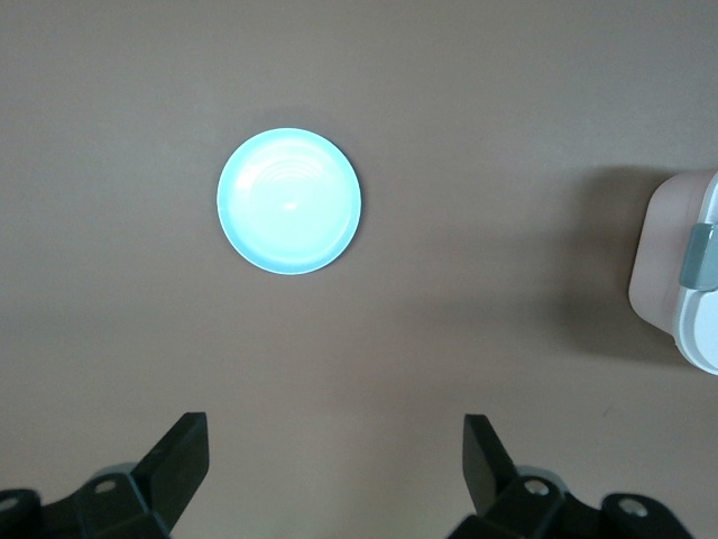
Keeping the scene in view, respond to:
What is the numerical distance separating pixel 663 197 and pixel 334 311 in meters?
0.433

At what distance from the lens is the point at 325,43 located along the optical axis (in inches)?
21.22

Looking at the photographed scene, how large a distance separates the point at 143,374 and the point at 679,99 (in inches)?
31.67

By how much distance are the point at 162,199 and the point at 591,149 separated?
0.565 meters

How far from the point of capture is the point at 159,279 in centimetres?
59.7

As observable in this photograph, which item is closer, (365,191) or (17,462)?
(365,191)

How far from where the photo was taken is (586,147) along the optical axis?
55.3cm

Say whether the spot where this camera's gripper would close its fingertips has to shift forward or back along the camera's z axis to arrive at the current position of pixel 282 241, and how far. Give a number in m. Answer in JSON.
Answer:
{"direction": "forward", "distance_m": 0.414}

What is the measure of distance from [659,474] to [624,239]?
0.354 metres

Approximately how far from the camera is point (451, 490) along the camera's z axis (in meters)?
0.643

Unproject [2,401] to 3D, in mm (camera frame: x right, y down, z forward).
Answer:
(-530, 187, 636)

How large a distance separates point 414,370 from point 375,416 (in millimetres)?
89

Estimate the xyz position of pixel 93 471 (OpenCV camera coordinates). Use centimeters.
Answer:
(-40.7, 29.8, 65.2)

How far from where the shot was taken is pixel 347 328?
1.979ft

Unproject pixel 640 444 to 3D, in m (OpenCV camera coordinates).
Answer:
(0.402, 0.246, 0.624)

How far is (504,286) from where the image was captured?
1.928ft

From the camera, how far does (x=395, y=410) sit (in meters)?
0.623

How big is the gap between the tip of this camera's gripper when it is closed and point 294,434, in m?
0.507

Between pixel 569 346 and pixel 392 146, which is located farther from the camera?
pixel 569 346

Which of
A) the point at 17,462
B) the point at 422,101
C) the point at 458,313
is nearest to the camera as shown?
the point at 422,101

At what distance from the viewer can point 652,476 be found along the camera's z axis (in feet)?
2.073

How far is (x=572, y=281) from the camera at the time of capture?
1.916 feet

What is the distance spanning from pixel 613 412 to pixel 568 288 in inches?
7.80

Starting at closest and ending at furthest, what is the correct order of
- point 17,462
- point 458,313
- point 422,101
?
point 422,101 < point 458,313 < point 17,462

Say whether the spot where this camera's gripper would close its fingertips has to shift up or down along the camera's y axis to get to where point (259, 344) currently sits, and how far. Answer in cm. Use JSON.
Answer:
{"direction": "down", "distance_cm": 3.6}

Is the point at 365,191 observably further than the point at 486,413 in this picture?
No

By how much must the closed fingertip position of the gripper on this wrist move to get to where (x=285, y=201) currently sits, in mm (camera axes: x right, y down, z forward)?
(-90, -157, 403)
